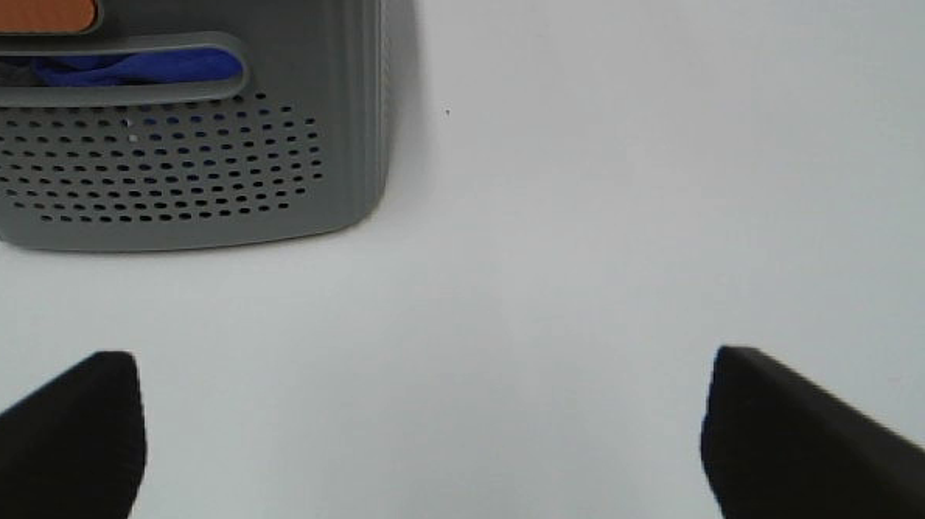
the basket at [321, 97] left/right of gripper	left
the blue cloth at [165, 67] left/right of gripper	left
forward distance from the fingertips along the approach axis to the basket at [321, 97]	258 millimetres
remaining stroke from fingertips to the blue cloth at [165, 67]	243 millimetres
